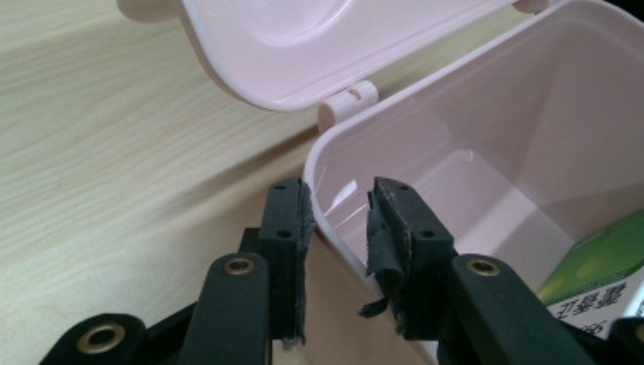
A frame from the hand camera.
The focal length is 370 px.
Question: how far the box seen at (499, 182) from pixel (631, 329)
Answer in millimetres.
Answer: 243

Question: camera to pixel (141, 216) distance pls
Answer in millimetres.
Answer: 214

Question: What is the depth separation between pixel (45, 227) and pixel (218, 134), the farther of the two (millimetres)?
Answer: 60

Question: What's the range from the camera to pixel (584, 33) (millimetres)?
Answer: 211

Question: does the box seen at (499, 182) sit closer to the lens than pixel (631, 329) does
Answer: no

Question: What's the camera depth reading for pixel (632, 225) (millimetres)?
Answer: 219

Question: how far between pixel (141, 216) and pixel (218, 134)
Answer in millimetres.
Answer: 78

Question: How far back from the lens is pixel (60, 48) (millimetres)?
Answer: 266

